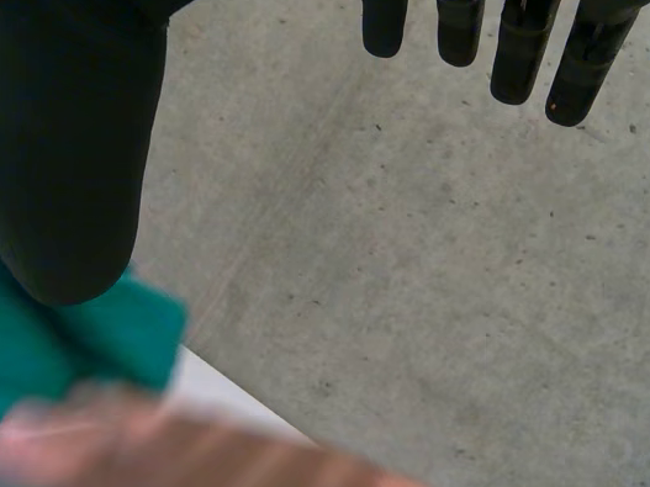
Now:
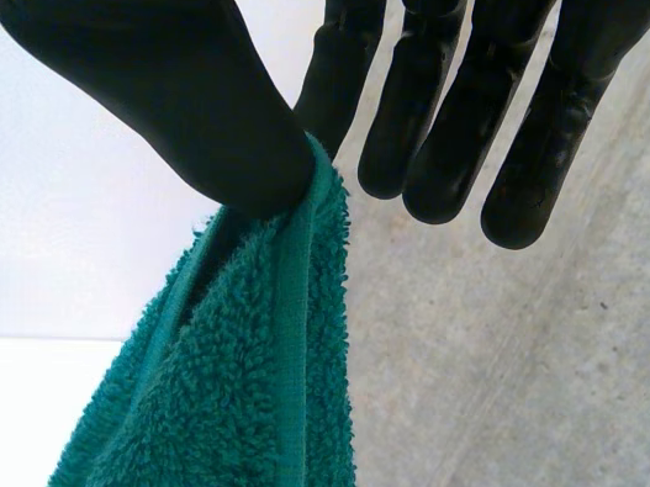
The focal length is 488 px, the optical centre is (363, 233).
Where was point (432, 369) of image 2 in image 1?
[217, 184]
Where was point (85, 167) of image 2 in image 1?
out of view
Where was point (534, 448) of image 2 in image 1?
[305, 253]
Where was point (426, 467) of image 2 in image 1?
[206, 276]
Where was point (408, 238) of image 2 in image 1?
[202, 51]
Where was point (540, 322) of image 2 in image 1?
[322, 141]
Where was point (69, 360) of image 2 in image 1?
out of view
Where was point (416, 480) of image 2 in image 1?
[196, 288]
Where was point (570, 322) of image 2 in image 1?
[348, 141]
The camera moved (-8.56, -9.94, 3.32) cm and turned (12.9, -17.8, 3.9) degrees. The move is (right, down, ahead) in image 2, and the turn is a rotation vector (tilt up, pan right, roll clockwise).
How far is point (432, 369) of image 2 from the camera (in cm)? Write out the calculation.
In image 1: (217, 184)
Lens distortion: small
Without the rotation = (217, 184) rotated by (-12.9, 17.8, -3.9) degrees = (374, 300)
Parallax in y = 300 - 369 = -69 px
Pixels from centre = 300 - 233 = 67 px
Depth = (focal length * move down - pixels from centre * move ahead) / parallax = (488 * (-9.94) - 67 * 3.32) / (-69) = (-4850.72 - 222.44) / (-69) = -5073.16 / (-69) = 73.5 cm
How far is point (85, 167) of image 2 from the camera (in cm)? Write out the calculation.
In image 1: out of view, so can't triangulate
Depth: about 68.7 cm
